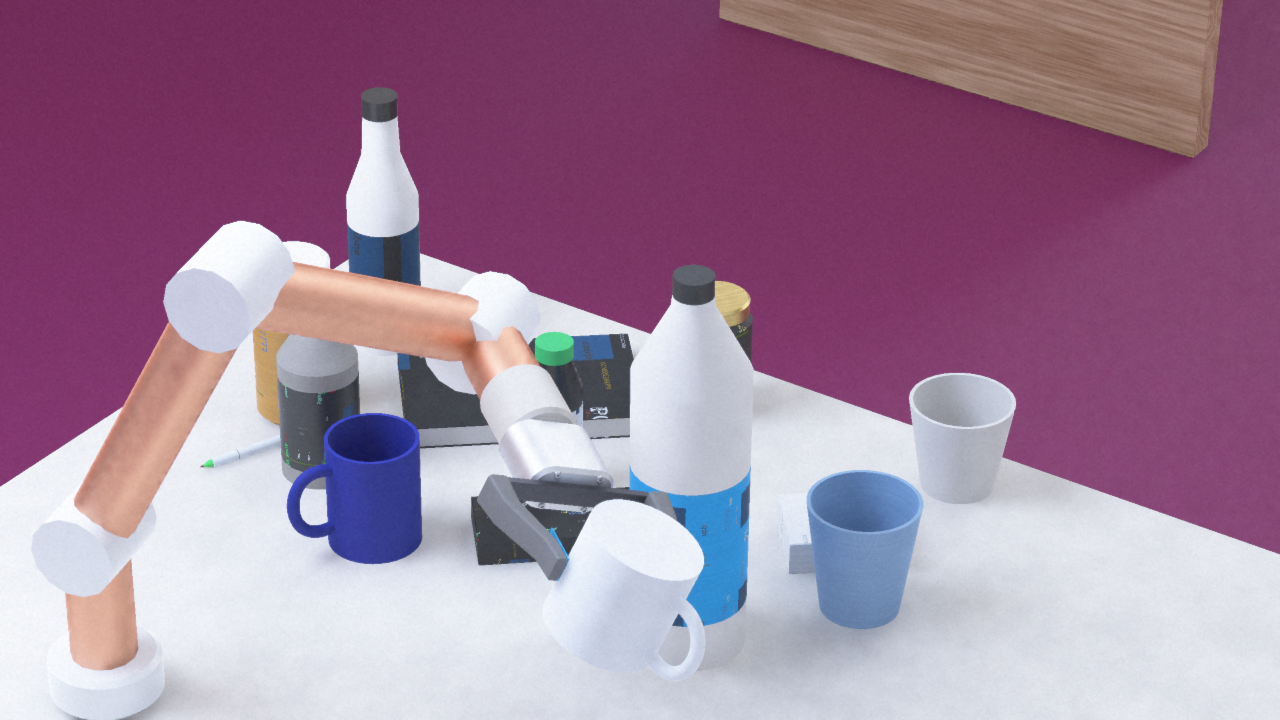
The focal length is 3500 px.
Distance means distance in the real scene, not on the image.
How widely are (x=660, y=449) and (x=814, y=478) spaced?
13.52 inches

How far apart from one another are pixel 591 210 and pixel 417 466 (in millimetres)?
1831

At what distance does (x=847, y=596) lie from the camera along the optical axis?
2608 millimetres

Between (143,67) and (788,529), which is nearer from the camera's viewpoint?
(788,529)

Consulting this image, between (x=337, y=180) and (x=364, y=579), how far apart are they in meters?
1.924

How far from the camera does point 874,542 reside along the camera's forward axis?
2.571 meters

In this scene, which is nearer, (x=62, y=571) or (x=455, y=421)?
(x=62, y=571)

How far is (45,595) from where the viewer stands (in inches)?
104.44

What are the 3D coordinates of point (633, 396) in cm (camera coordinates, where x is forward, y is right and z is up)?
(249.0, -0.5, -2.6)

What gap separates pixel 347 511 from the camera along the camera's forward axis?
2.673 m

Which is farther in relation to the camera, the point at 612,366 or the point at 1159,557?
the point at 612,366

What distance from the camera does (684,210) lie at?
14.725 ft

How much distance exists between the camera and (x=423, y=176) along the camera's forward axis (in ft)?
14.962

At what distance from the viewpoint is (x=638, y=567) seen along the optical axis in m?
2.273

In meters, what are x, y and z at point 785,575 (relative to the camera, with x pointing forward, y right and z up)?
(2.686, 0.112, -0.166)

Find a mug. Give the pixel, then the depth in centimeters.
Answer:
(627, 591), 227.7 centimeters

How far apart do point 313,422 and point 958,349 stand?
5.195 ft

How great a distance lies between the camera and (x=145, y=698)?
2.522m
